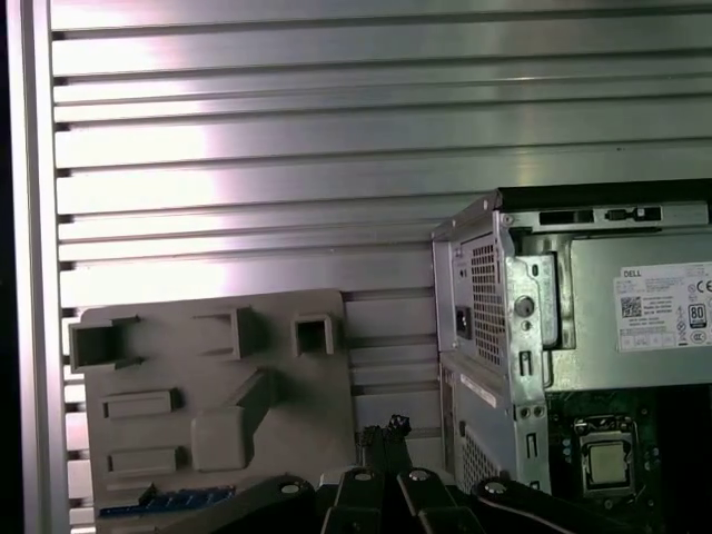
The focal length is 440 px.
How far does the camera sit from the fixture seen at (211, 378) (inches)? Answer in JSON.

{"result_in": 14.2}

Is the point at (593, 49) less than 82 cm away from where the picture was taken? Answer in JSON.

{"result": true}

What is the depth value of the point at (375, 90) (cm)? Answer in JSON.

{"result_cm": 37.7}

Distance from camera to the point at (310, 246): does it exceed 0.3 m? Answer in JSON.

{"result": true}

